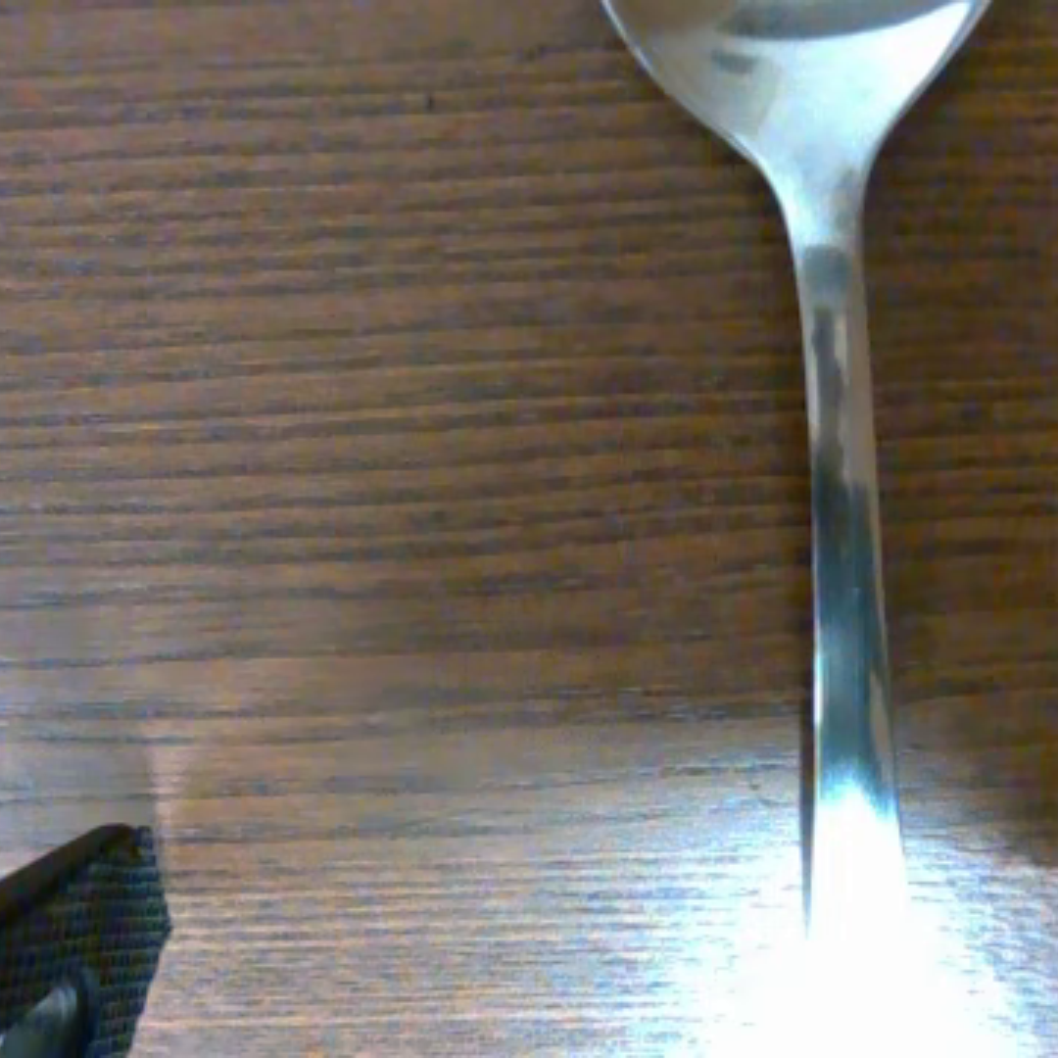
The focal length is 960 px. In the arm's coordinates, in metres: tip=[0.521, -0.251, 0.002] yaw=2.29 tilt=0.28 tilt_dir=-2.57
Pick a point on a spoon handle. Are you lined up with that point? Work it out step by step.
Spoon handle: at (856, 853)
Where the gripper would land: (604, 846)
Gap right in the image: about 0.027 m
Gap up in the image: about -0.001 m
Image right, in the arm's axes = (cos(yaw), sin(yaw)) = (cos(2.29), sin(2.29)) = (-0.659, 0.752)
Image up, in the arm's axes = (-sin(yaw), cos(yaw)) = (-0.752, -0.659)
Move = gap right * image right + gap up * image up = 0.027 * (-0.659, 0.752) + (-0.001) * (-0.752, -0.659) = (-0.017, 0.021) m
New position = tip + move = (0.521, -0.251) + (-0.017, 0.021) = (0.504, -0.230) m
Distance to move = sqrt((-0.017)^2 + 0.021^2) = 0.027 m
Lined up (within 0.02 m)? 0.027 >= 0.02, so no
